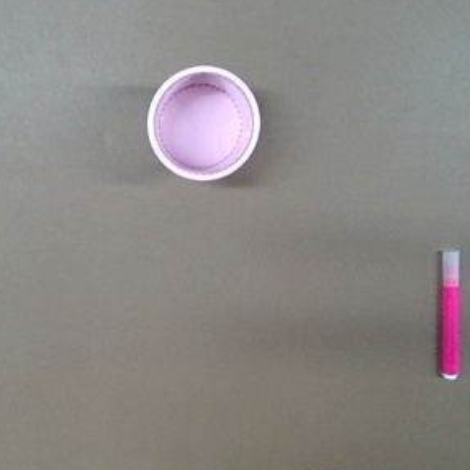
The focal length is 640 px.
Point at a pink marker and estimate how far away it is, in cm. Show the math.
Location: (449, 257)
Opposite edges: (450, 251), (450, 379)
Size in pixels = 379 - 251 = 128 px
Actual size: about 13.0 cm
Depth = focal length * actual size / size in pixels = 640 * 13.0 / 128 = 65.0 cm
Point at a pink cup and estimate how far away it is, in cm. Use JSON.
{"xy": [205, 120], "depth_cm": 59.8}
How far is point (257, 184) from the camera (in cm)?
61.4
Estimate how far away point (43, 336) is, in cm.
65.0
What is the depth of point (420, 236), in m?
0.62
